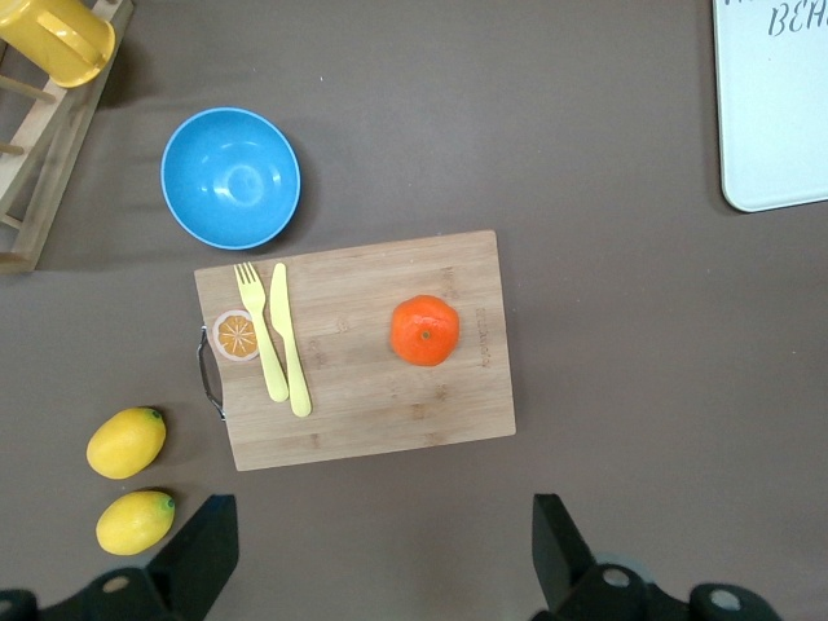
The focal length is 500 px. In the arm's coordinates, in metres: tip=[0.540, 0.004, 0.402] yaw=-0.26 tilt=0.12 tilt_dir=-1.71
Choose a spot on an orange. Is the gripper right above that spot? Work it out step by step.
Orange: pixel (423, 322)
Going straight down, the gripper lands at: (402, 305)
Gap right in the image: about 0.021 m
Gap up in the image: about -0.014 m
Image right, in the arm's axes = (cos(yaw), sin(yaw)) = (cos(-0.26), sin(-0.26)) = (0.966, -0.257)
Image up, in the arm's axes = (-sin(yaw), cos(yaw)) = (0.257, 0.966)
Move = gap right * image right + gap up * image up = 0.021 * (0.966, -0.257) + (-0.014) * (0.257, 0.966) = (0.017, -0.019) m
Target = tip + move = (0.540, 0.004) + (0.017, -0.019) = (0.557, -0.015) m
Length of the move = sqrt(0.017^2 + (-0.019)^2) = 0.025 m
Lined up (within 0.02 m)? 0.025 >= 0.02, so no
